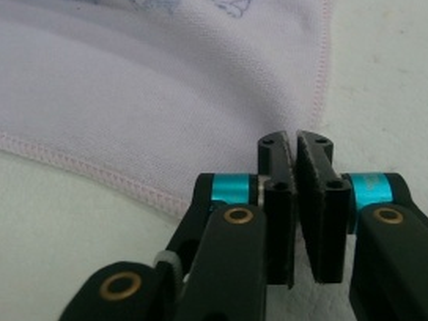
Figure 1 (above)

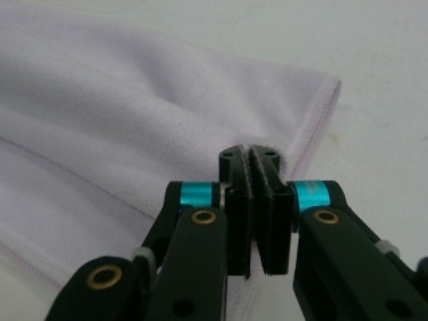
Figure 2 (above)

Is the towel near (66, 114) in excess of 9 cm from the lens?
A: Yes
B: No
A: Yes
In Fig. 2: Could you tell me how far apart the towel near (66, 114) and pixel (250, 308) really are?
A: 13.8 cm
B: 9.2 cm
A: 13.8 cm
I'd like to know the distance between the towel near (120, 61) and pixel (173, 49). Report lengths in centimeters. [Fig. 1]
2.2 cm
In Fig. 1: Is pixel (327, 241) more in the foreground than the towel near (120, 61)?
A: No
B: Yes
B: Yes
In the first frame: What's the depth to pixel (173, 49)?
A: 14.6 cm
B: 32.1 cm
A: 14.6 cm
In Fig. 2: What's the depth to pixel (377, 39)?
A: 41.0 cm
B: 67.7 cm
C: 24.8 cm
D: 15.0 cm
C: 24.8 cm
